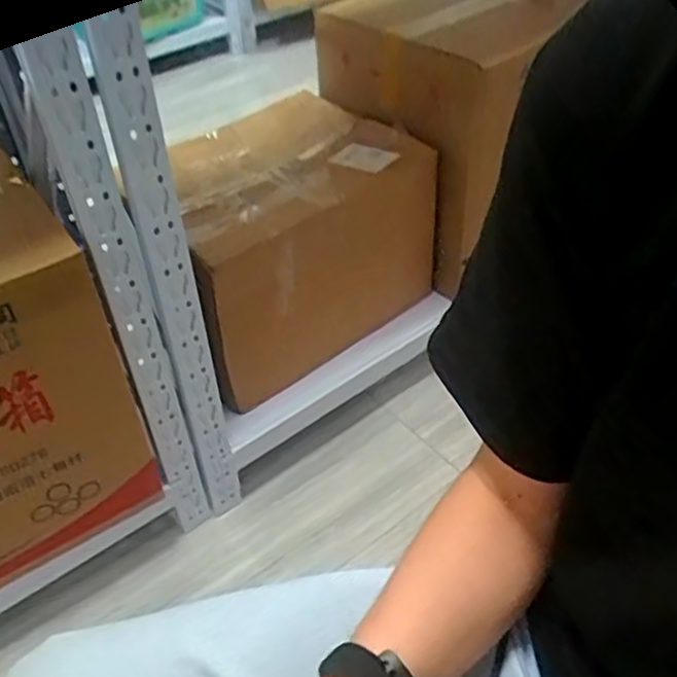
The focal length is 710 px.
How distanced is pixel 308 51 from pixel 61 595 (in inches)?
83.30

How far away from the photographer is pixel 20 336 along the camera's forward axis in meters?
0.779

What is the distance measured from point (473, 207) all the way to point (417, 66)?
0.262 meters

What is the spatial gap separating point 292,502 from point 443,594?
2.765ft

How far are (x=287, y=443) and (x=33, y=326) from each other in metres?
0.576

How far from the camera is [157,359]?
94.2 centimetres

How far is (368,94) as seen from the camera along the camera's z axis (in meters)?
1.166

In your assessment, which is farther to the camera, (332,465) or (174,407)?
(332,465)

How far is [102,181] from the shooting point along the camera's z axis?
764mm

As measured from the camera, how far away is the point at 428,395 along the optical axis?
1322mm

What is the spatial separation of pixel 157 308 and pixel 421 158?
55.8cm

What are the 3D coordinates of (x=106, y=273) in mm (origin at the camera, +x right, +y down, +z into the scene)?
(-267, -75, 816)

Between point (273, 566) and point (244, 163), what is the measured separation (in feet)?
2.163

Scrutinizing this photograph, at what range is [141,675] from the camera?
47.4cm

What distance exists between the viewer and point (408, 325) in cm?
134.1

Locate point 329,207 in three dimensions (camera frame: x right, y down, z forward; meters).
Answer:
(-0.014, -0.210, 1.137)

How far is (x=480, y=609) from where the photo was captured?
1.371ft

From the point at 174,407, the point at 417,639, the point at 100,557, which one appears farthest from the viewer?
the point at 100,557

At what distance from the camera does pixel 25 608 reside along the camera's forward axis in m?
1.069

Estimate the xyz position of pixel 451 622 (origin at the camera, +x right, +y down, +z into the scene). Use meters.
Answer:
(0.066, 0.165, 0.413)

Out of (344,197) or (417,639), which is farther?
(344,197)

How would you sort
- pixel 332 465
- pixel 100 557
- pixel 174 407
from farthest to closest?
pixel 332 465 > pixel 100 557 > pixel 174 407
